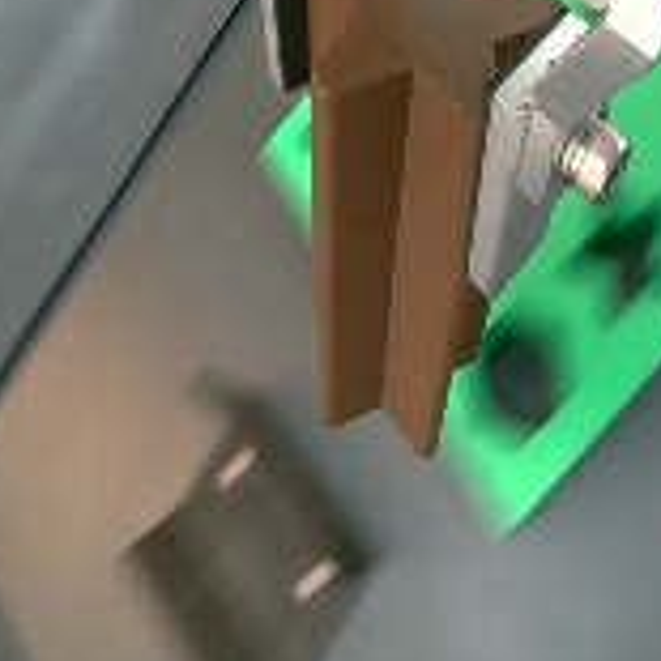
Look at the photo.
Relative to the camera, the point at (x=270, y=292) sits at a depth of 463 millimeters.
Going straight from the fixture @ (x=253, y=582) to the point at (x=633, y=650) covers 224 millimeters.
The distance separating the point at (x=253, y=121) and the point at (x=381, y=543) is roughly 242 millimeters.
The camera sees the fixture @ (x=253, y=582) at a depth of 431 millimeters.
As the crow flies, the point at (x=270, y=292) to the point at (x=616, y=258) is 226 millimeters.
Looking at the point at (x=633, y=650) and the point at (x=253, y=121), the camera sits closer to the point at (x=633, y=650).
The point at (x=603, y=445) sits 376 millimeters from the camera.
